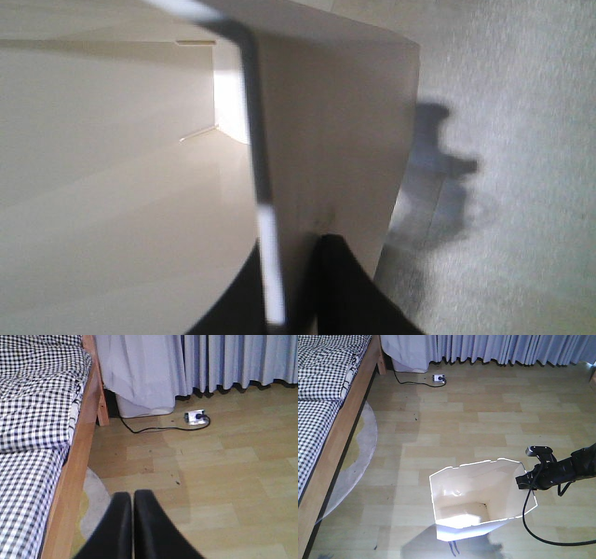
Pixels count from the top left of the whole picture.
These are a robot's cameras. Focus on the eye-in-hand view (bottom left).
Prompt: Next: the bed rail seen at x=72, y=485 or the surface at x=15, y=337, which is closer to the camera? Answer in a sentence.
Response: The bed rail seen at x=72, y=485 is nearer the lens.

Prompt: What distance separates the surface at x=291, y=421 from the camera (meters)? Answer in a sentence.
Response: Its depth is about 1.91m.

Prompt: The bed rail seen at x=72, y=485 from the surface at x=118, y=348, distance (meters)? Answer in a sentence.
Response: I get 1.04m.

